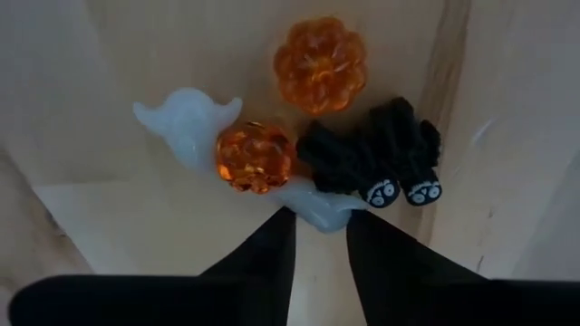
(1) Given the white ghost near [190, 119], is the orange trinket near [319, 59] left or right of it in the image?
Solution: right
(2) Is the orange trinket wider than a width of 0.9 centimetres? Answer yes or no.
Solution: yes
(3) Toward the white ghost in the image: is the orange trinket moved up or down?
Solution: down
